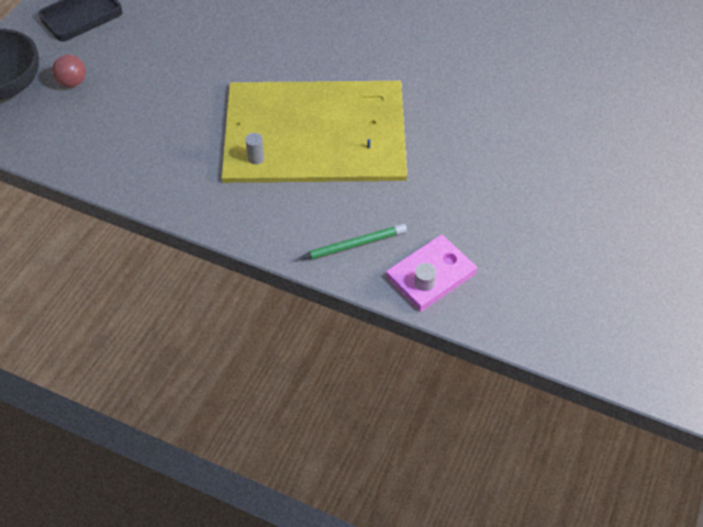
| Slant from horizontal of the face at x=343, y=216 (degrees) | 0 |
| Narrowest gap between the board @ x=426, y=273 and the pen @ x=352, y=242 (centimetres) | 3.1 |
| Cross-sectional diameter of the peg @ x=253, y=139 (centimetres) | 1.9 |
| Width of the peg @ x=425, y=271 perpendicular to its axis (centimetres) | 2.2 |
